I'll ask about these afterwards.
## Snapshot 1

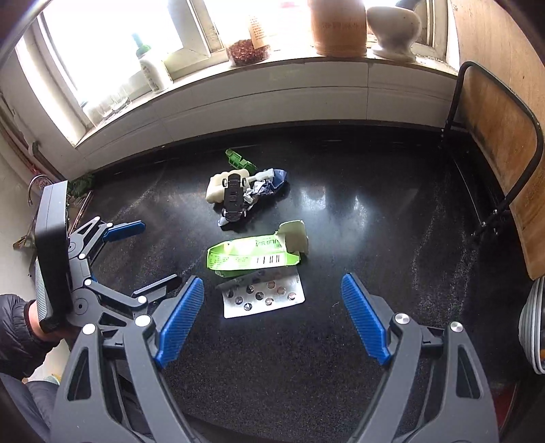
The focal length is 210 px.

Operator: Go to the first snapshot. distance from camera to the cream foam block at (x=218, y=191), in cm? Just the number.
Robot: 34
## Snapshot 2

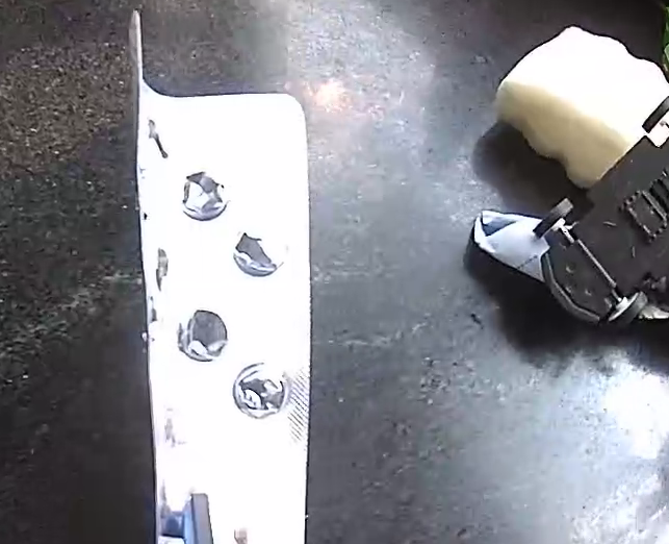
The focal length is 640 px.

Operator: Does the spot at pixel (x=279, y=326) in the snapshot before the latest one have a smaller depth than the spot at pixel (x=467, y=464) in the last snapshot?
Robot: No
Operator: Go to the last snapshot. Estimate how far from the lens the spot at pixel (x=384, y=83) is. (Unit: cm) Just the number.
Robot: 22
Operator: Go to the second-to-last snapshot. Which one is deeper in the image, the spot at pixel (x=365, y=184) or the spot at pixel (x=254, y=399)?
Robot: spot at pixel (x=365, y=184)
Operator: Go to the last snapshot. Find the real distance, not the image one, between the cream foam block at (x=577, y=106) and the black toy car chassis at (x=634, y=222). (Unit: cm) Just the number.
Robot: 5
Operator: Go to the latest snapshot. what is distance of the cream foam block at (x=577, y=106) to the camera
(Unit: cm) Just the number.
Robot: 19
